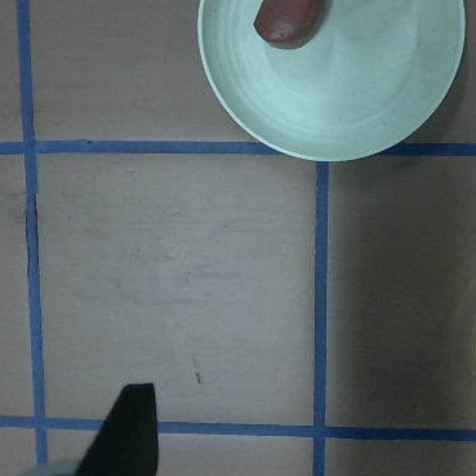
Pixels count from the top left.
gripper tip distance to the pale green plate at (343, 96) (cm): 33.8
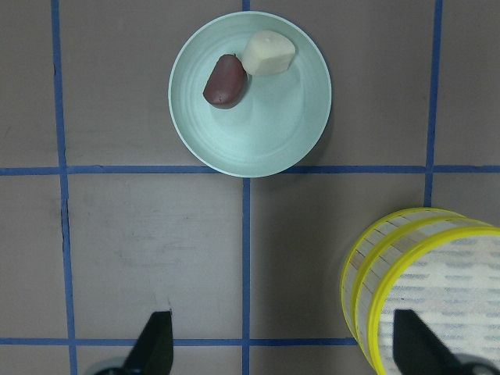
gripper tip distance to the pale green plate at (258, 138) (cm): 33.2
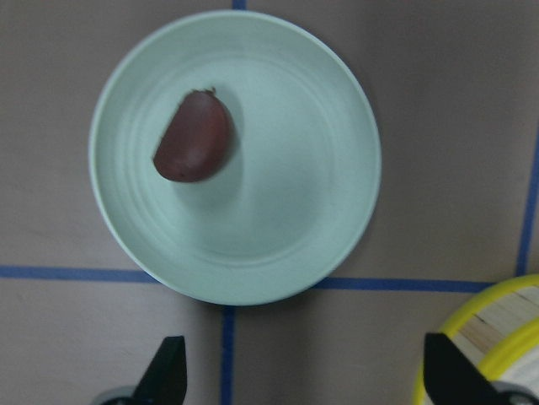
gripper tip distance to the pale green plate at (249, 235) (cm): 14.8
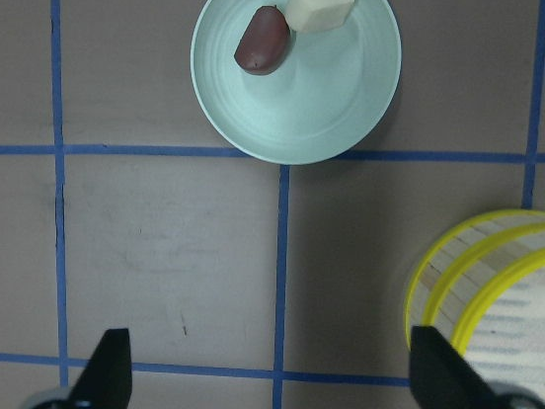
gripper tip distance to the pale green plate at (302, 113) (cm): 32.8
